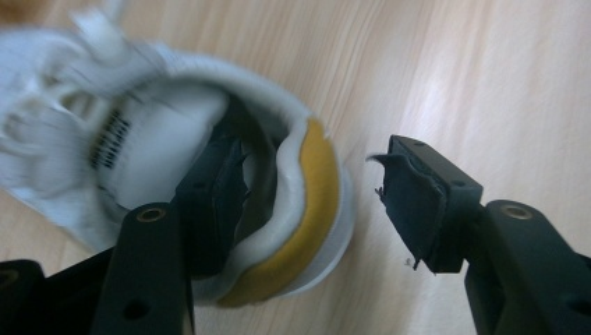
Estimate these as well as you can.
The estimated depth of the surface at (505, 126) from the camera is thirteen centimetres.
In camera coordinates, the surface at (572, 56) has a depth of fourteen centimetres.
The surface at (381, 105) sits fourteen centimetres from the camera.
